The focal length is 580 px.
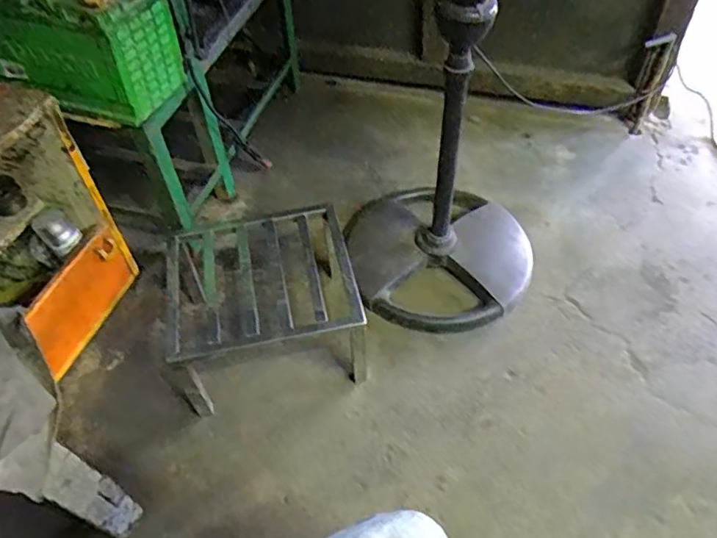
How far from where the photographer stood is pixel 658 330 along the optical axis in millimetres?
1204

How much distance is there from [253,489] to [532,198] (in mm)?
924

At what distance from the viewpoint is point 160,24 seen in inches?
40.18

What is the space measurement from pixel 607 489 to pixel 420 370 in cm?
38.6

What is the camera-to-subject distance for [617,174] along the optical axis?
150.2 centimetres

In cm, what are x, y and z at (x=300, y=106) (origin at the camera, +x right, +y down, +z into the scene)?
(-15.6, -43.8, 156.6)

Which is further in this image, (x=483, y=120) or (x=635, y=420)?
(x=483, y=120)

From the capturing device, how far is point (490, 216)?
133.6 cm

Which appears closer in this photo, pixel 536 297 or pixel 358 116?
pixel 536 297

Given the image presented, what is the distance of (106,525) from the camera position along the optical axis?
0.915 m

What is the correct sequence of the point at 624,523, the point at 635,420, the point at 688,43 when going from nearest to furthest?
the point at 624,523 < the point at 635,420 < the point at 688,43

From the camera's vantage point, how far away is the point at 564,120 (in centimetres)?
164.1

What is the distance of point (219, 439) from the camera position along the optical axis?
1.063 metres

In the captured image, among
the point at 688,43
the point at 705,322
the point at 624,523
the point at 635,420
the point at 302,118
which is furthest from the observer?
the point at 688,43

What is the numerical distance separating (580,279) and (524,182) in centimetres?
30.3

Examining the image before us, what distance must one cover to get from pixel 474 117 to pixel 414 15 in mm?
333

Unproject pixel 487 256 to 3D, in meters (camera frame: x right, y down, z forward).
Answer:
(0.281, -0.026, 1.263)

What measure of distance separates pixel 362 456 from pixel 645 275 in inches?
29.68

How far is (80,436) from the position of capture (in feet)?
3.503

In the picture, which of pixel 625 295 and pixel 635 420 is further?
pixel 625 295

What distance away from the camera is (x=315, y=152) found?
1.523m

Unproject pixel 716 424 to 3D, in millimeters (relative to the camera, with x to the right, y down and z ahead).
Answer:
(653, 283, 1056)

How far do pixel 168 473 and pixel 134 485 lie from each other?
0.062 m
